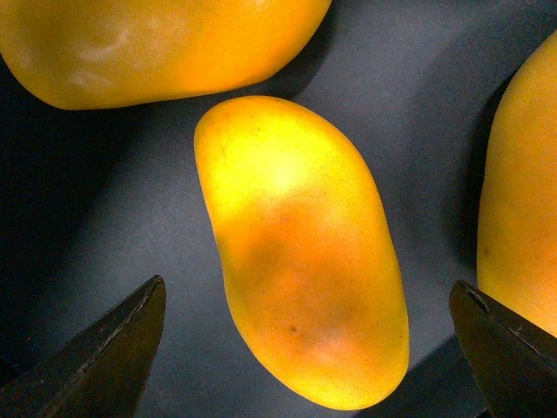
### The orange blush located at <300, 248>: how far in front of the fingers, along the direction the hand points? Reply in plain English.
About 0.9 cm, forward only.

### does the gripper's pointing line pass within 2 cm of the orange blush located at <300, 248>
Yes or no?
Yes

